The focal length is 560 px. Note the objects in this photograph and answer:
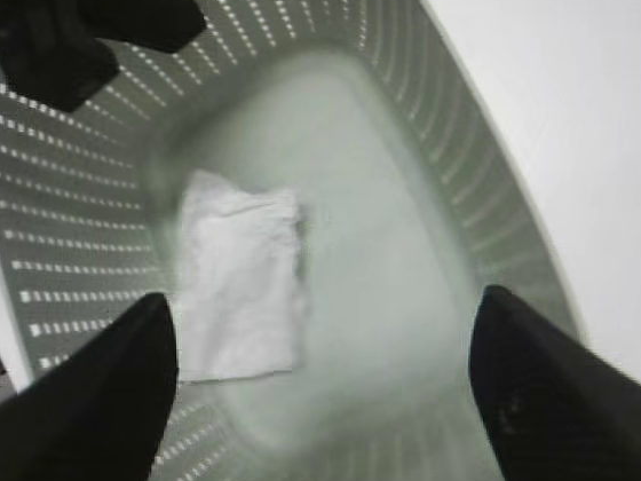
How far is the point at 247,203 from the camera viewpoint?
293 millimetres

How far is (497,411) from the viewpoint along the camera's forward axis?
4.27 inches

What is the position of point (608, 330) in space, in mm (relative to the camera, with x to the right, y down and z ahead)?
(132, 41, 258)

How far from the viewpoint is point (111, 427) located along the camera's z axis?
91mm

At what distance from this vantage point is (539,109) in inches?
10.87

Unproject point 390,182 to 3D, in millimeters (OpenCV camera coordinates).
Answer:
(36, -30, 285)

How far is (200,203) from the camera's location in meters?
0.30

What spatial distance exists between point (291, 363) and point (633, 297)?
164mm

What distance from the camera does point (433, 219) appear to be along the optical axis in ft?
0.91

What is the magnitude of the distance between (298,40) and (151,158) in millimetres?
100

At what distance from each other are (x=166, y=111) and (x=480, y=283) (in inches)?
7.16

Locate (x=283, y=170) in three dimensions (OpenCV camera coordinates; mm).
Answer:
(-20, -38, 298)

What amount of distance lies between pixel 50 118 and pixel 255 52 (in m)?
0.11

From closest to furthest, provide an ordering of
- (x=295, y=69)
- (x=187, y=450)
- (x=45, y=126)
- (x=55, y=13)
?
(x=55, y=13) → (x=45, y=126) → (x=187, y=450) → (x=295, y=69)

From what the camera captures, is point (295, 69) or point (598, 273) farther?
point (295, 69)

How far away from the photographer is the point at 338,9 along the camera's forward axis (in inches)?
9.86

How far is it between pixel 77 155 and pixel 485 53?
202mm

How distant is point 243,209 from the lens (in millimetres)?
293

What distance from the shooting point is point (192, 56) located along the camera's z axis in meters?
0.27

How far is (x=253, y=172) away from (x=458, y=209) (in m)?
0.11

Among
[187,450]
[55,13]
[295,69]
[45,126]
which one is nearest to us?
[55,13]

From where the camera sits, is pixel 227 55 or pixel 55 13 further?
pixel 227 55
